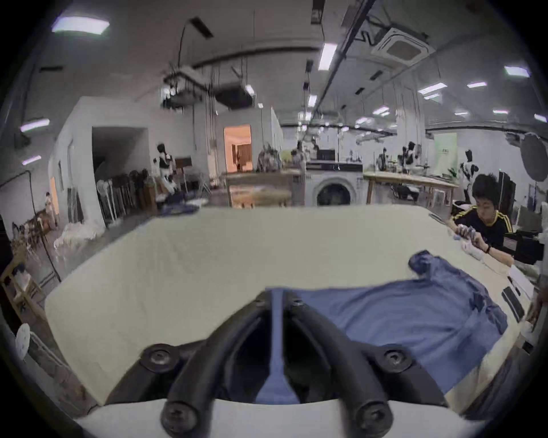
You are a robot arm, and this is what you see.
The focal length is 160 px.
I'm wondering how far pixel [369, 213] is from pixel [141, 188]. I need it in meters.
Pixel [141, 188] and pixel [369, 213] sit about 4.83 m from each other.
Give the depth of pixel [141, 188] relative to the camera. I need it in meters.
In this image, the depth of pixel [141, 188] is roughly 3.33 m.
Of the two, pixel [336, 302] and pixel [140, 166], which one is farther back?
Between pixel [140, 166] and pixel [336, 302], the one that lies farther from the camera is pixel [140, 166].
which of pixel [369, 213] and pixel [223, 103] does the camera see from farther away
Comparing pixel [223, 103] and pixel [369, 213], the more distant object is pixel [223, 103].
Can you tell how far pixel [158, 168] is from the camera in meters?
Pixel [158, 168] has a depth from the camera of 2.94 m.
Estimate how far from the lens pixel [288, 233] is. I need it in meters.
From where the picture was taken, pixel [288, 233] is about 0.68 m away.
